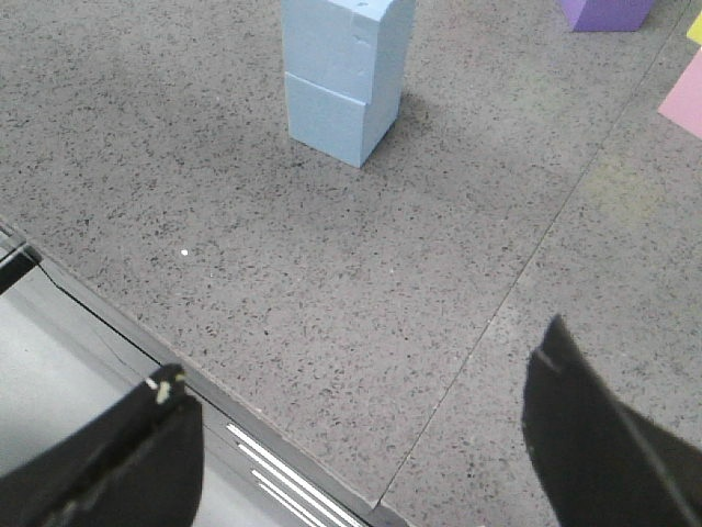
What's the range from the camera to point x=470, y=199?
I'd estimate 37.2 cm.
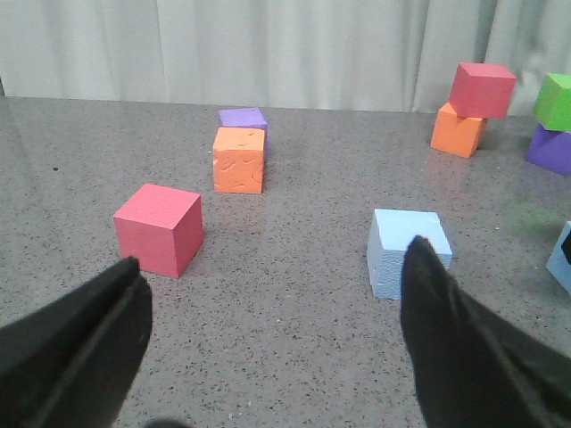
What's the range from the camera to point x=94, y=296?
I'd estimate 8.3 cm.
